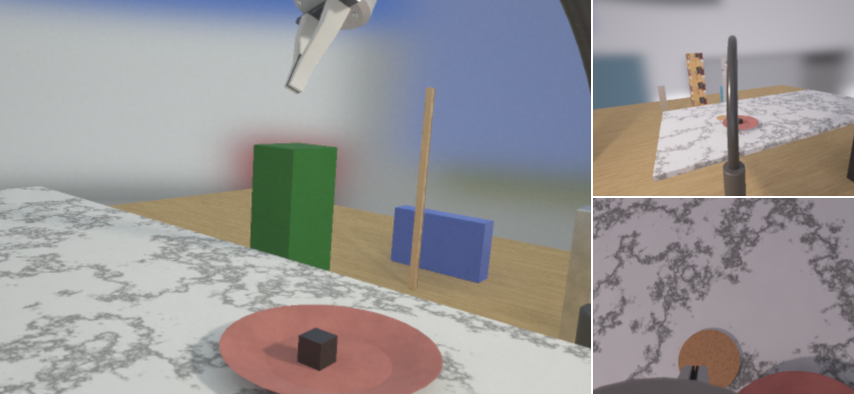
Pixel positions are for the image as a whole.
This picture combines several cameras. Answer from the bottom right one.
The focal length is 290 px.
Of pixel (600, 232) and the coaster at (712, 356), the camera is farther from pixel (600, 232).
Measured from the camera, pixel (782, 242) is 49 cm away.
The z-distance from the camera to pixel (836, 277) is 46 cm.
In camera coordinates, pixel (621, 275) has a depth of 52 cm.
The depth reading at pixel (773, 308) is 46 cm.
